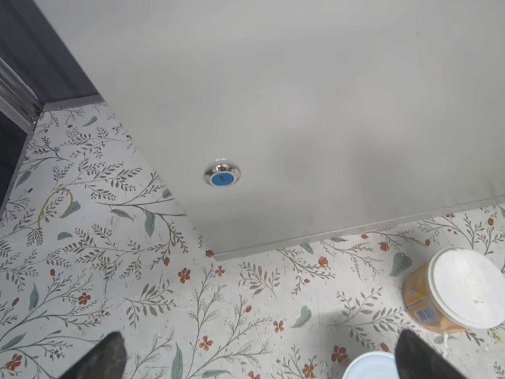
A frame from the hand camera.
### Would you say the plain white lid located at (x=467, y=283) is less than 100 mm from the gripper's fingertips?
1: Yes
2: No
2

